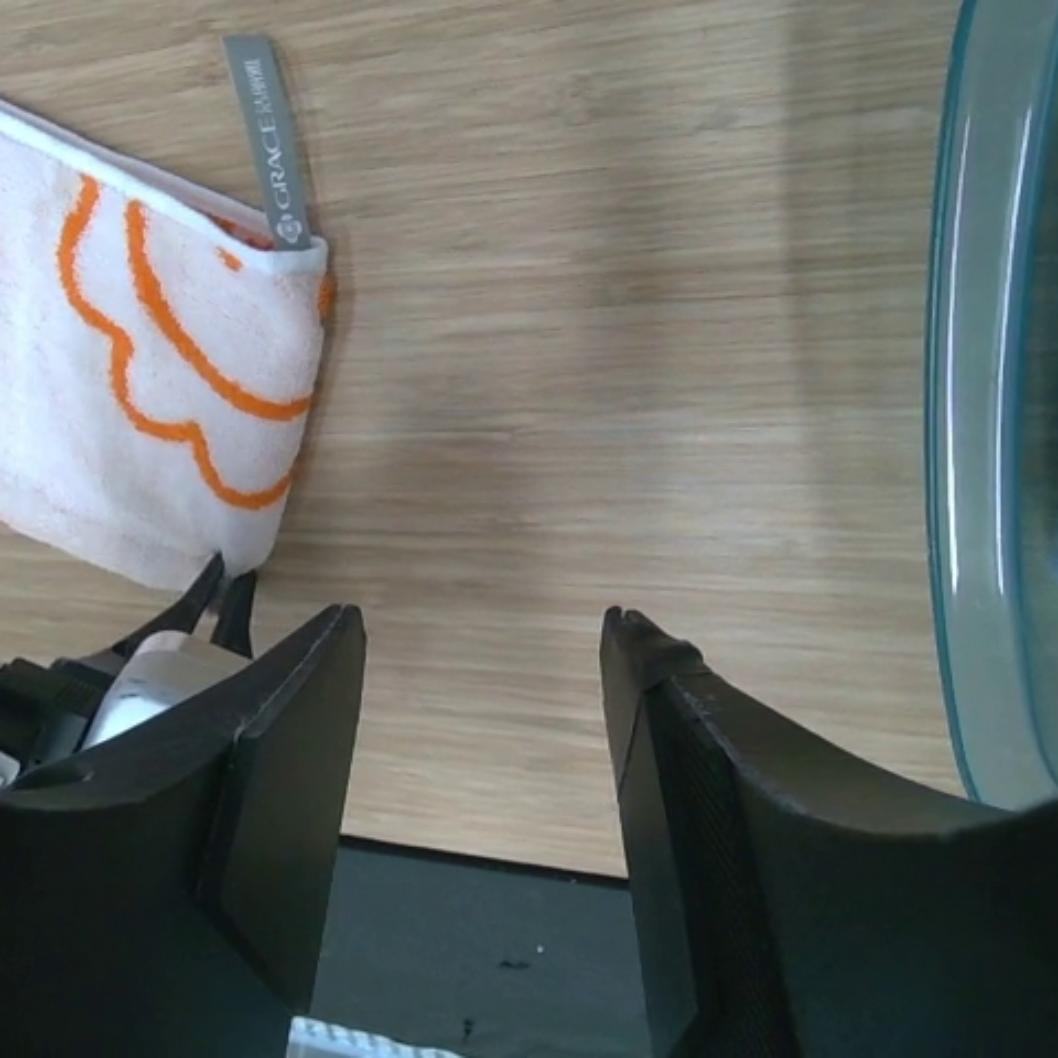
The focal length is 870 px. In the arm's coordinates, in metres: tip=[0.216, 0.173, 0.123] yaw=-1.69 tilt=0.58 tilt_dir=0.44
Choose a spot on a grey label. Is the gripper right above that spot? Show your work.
Grey label: pixel (254, 67)
Spot straight below the gripper: (615, 451)
Offset right in the image ≈ -0.104 m
Offset up in the image ≈ 0.100 m
Image right, in the arm's axes = (cos(yaw), sin(yaw)) = (cos(-1.69), sin(-1.69)) = (-0.119, -0.993)
Image up, in the arm's axes = (-sin(yaw), cos(yaw)) = (0.993, -0.119)
Move = offset right · image right + offset up · image up = -0.104 · (-0.119, -0.993) + 0.100 · (0.993, -0.119) = (0.112, 0.091) m
Goal = tip + move = (0.216, 0.173) + (0.112, 0.091) = (0.328, 0.264) m
Length of the move = √(0.112² + 0.091²) = 0.144 m
Lined up (within 0.02 m)? 0.144 ≥ 0.02, so no
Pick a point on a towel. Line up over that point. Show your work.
Towel: pixel (54, 331)
Spot straight below the gripper: (615, 451)
Offset right in the image ≈ -0.177 m
Offset up in the image ≈ 0.026 m
Image right, in the arm's axes = (cos(yaw), sin(yaw)) = (cos(-1.69), sin(-1.69)) = (-0.119, -0.993)
Image up, in the arm's axes = (-sin(yaw), cos(yaw)) = (0.993, -0.119)
Move = offset right · image right + offset up · image up = -0.177 · (-0.119, -0.993) + 0.026 · (0.993, -0.119) = (0.047, 0.173) m
Goal = tip + move = (0.216, 0.173) + (0.047, 0.173) = (0.263, 0.346) m
Length of the move = √(0.047² + 0.173²) = 0.179 m
Lined up before moving (within 0.02 m)? 0.179 ≥ 0.02, so no
